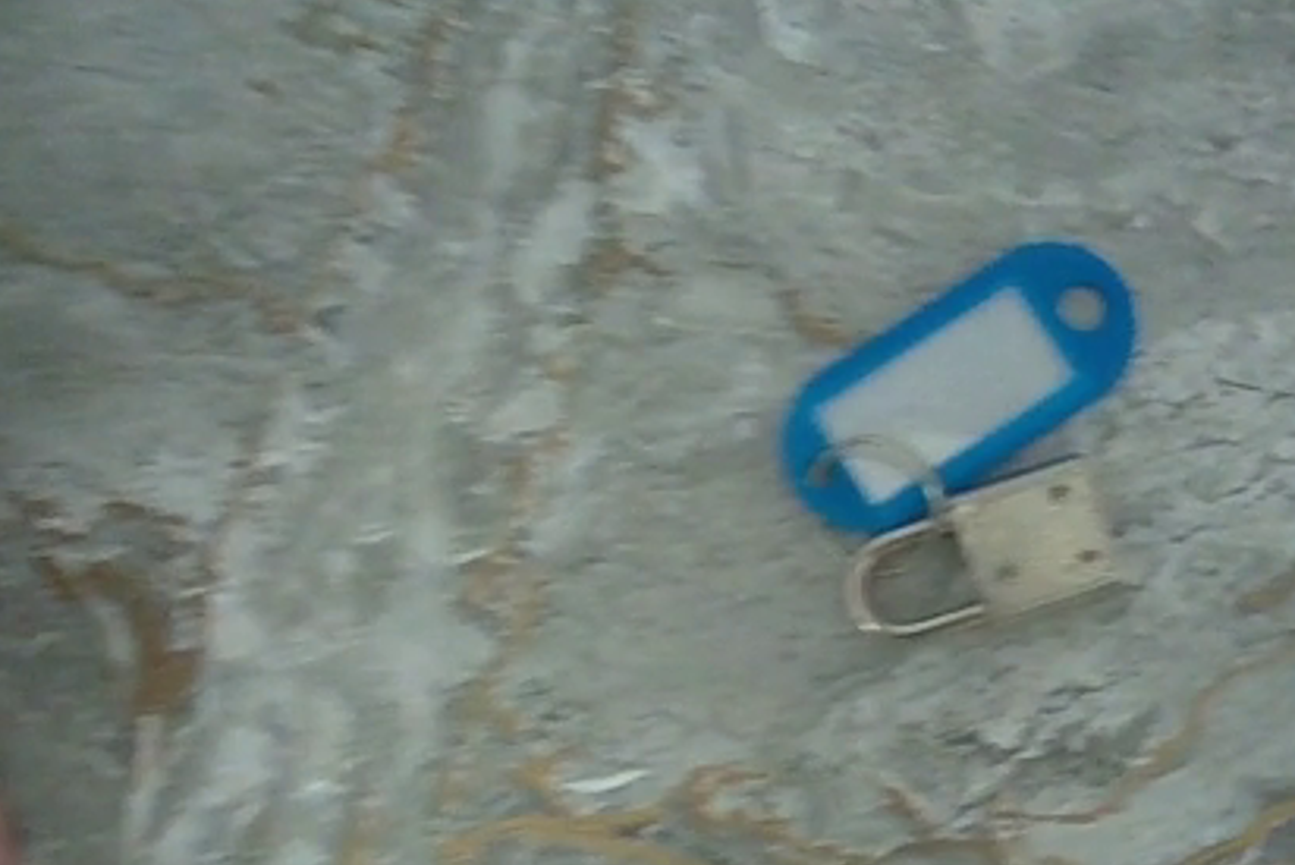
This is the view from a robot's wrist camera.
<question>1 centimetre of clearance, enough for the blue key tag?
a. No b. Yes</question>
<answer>a</answer>
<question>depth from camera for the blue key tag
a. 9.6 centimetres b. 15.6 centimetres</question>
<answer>b</answer>
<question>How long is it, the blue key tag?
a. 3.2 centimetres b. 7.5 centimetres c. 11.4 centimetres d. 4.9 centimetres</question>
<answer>d</answer>
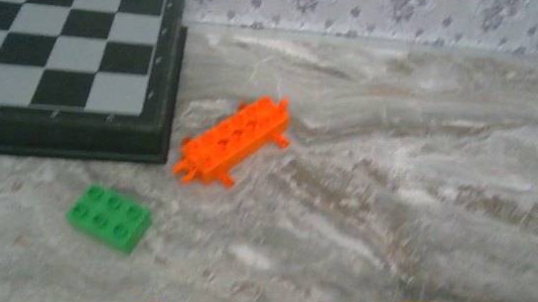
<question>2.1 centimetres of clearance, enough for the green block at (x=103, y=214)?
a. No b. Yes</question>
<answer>a</answer>
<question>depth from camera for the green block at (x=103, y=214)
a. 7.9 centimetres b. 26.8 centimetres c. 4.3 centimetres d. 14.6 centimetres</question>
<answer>b</answer>
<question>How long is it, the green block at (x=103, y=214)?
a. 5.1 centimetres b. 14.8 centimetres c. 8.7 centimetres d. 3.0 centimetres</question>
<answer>a</answer>
